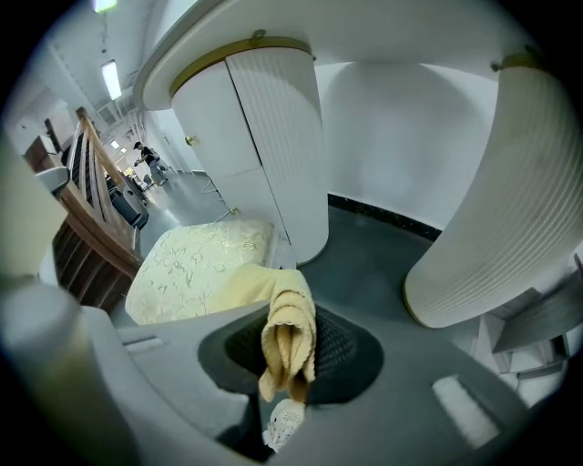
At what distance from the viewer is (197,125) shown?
0.672 ft

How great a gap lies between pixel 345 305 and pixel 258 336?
0.527 m

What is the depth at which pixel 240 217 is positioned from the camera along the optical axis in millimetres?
414

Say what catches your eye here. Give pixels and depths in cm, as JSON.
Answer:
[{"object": "seat", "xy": [197, 265], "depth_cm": 19.9}, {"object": "folded cloth", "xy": [290, 332], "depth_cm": 8.0}]

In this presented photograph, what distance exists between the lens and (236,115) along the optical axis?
197 mm

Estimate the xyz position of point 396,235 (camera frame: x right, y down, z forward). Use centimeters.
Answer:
(55.7, 1.9, 62.2)

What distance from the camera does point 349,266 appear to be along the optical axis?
58.9cm

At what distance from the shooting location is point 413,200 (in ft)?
1.666

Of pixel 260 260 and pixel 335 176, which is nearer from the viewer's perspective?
pixel 260 260

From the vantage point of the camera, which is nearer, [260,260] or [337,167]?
[260,260]

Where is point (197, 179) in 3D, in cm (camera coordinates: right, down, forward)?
(-162.0, -89.5, 200.2)

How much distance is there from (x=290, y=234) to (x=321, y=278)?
0.877ft

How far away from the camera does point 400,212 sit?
59.1cm

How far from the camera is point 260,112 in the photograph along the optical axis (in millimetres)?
205

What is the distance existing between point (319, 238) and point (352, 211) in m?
0.360

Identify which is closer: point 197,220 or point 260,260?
point 260,260

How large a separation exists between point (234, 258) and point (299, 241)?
1.122 feet

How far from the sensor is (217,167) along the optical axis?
0.289 meters
